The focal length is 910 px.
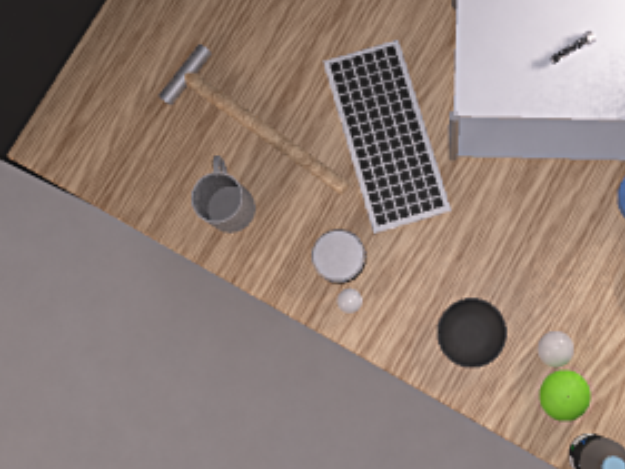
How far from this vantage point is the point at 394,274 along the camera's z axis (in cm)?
146.1

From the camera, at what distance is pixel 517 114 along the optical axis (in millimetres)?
1234

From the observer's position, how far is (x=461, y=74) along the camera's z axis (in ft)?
4.11

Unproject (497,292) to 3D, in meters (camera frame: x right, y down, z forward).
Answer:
(0.293, 0.092, 1.433)

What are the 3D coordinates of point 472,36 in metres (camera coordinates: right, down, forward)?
(0.223, -0.277, 1.260)

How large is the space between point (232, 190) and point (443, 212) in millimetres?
346

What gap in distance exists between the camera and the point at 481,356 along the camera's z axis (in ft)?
4.63

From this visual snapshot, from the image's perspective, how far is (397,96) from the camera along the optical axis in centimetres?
148.9

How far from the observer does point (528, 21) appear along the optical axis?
1.25 m

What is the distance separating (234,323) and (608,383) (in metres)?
1.12

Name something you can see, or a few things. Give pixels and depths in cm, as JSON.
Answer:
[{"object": "mug", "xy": [223, 201], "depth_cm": 151.5}, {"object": "bowl", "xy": [472, 332], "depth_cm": 142.5}, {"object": "bottle", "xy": [599, 461], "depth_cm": 120.1}]

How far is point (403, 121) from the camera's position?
58.30 inches

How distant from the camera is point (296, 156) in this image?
1.49 m

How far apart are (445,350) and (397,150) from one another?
1.088 ft
